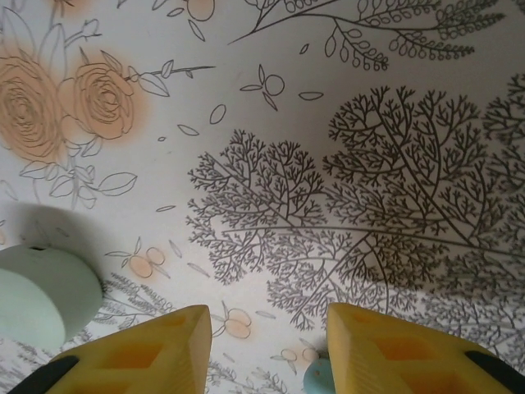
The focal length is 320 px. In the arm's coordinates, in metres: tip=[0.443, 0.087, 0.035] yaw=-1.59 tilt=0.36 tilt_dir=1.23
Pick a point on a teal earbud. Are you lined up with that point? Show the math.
Teal earbud: pixel (316, 380)
Going straight down, the gripper lands at: (287, 280)
Error right in the picture ≈ 0.014 m
Error up in the picture ≈ -0.031 m
Picture right, in the arm's axes = (cos(yaw), sin(yaw)) = (cos(-1.59), sin(-1.59)) = (-0.019, -1.000)
Picture up, in the arm's axes = (-sin(yaw), cos(yaw)) = (1.000, -0.019)
Move = error right × picture right + error up × picture up = 0.014 × (-0.019, -1.000) + (-0.031) × (1.000, -0.019) = (-0.031, -0.013) m
Target = tip + move = (0.443, 0.087) + (-0.031, -0.013) = (0.412, 0.074) m
Distance to move = √((-0.031)² + (-0.013)²) = 0.034 m
Lined up (within 0.02 m)? 0.034 ≥ 0.02, so no
